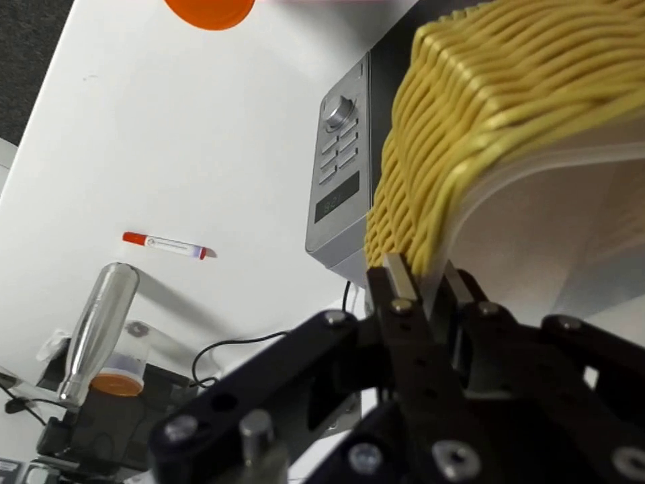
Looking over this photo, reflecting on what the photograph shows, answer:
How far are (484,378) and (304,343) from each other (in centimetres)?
4.5

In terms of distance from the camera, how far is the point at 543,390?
0.293ft

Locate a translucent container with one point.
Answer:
(562, 222)

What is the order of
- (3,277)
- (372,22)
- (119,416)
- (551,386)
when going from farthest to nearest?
(119,416) > (3,277) > (372,22) > (551,386)

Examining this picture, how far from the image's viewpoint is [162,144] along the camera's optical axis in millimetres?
617

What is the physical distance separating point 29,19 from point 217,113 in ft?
4.205

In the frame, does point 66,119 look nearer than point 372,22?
No

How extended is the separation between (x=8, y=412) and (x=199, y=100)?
132.3 centimetres

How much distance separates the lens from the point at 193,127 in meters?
0.593

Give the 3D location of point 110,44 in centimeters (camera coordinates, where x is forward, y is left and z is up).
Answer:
(51.6, 24.0, 22.4)

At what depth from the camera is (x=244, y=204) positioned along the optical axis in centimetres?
69.1

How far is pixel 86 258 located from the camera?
0.822m

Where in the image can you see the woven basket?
(494, 101)

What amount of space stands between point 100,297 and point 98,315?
35 mm

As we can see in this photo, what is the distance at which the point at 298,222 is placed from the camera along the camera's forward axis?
2.348 feet

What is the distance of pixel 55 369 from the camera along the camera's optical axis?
114.9cm

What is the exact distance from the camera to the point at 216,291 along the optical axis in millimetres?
878

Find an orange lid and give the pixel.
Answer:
(209, 9)

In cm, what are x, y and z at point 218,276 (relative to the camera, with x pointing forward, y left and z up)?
(83.8, 19.2, -6.3)

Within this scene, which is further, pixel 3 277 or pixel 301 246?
pixel 3 277
